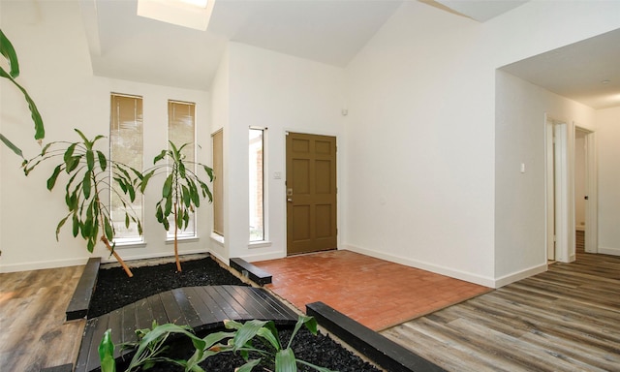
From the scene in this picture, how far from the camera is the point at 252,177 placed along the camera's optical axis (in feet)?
21.7

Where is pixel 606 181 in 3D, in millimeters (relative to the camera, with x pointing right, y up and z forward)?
(5097, 75, 5441)

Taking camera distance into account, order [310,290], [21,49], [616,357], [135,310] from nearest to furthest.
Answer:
[616,357] < [135,310] < [310,290] < [21,49]

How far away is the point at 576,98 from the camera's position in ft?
15.9

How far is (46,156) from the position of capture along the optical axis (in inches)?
181

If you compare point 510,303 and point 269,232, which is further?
point 269,232

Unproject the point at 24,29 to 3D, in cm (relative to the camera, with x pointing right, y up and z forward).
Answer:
(-403, 221, 447)

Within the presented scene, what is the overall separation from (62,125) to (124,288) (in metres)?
2.73

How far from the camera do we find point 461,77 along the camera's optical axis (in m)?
3.93

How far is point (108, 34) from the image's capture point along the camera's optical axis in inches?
165

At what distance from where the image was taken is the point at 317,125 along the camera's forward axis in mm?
5562

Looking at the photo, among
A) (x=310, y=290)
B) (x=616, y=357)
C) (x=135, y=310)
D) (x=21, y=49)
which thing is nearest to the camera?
(x=616, y=357)

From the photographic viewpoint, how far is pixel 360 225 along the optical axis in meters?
5.52

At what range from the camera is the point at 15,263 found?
14.5 feet

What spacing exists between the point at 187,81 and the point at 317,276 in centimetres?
388

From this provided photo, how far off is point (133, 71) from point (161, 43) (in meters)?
0.78

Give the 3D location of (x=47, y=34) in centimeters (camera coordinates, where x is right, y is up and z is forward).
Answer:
(-380, 220, 460)

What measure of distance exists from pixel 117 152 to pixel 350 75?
13.7 ft

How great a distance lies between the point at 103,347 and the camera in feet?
4.88

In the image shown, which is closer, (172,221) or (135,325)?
(135,325)

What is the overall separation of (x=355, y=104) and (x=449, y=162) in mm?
2214

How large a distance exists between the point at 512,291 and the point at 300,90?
13.6ft
